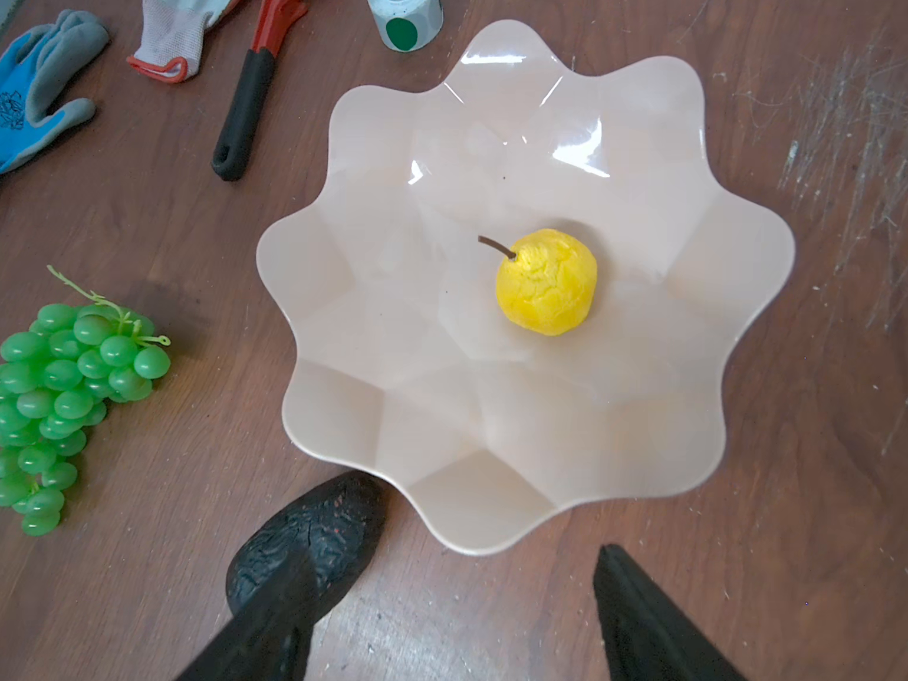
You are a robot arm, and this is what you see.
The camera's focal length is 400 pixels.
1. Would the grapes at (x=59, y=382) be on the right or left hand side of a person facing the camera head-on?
Right.
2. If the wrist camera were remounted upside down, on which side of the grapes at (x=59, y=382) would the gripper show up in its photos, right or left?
Left.
